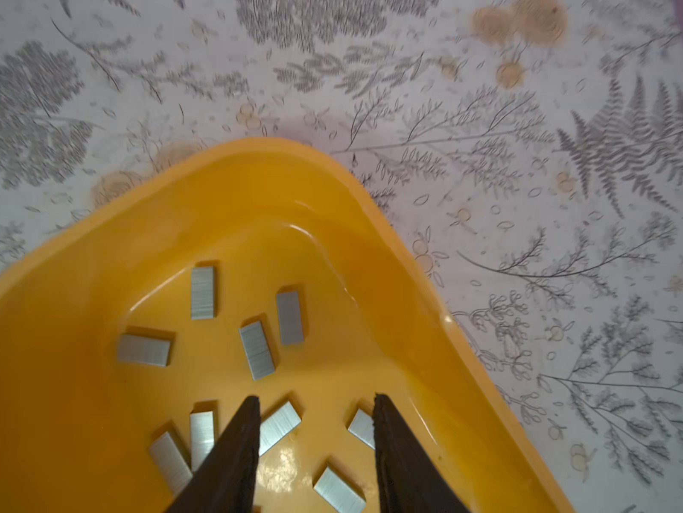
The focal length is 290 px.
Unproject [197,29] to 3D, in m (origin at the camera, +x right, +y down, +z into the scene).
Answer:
(-0.097, -0.143, 0.182)

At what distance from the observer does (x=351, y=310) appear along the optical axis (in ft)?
0.56

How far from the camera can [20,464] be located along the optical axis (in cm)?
9.4

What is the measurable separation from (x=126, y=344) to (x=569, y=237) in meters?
0.28

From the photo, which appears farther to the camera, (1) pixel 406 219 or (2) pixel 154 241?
(1) pixel 406 219

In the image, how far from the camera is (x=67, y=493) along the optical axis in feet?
0.34

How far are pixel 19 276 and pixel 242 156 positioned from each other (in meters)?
0.09

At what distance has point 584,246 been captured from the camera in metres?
0.21

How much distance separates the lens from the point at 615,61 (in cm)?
23.3

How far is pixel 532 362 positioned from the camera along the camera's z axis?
0.19 m

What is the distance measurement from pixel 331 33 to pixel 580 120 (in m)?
0.19

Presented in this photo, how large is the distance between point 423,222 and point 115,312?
0.604 ft

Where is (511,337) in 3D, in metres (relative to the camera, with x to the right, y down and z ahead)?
(0.104, 0.047, 0.190)

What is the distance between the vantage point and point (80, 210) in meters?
0.16

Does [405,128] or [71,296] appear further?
[405,128]

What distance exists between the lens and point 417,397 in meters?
0.17

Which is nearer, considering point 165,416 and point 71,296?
point 71,296

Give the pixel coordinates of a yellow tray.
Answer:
[223,155]
